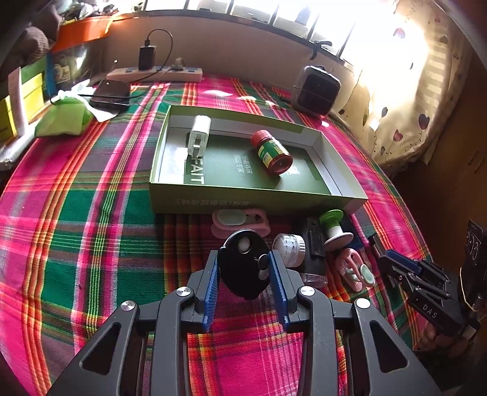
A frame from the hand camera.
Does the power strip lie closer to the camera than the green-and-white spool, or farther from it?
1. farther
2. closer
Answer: 1
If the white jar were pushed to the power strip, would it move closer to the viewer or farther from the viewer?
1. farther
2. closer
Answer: 1
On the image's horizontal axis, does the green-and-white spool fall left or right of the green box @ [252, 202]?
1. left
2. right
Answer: 2
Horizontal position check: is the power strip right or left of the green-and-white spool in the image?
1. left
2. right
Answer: 1
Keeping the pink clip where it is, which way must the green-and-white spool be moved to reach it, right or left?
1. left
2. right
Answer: 1
